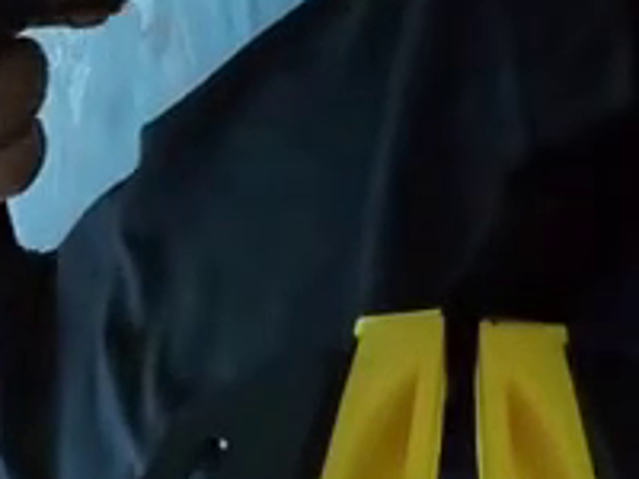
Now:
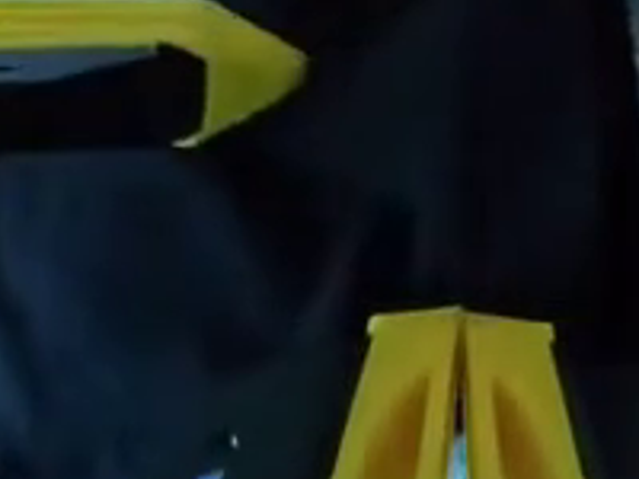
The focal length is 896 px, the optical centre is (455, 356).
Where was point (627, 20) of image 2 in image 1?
out of view
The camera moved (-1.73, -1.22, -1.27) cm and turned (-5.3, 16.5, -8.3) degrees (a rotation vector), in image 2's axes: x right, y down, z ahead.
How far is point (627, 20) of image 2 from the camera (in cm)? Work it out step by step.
Same point in image 1: out of view, so can't triangulate
Depth by eye ≈ 23.8 cm
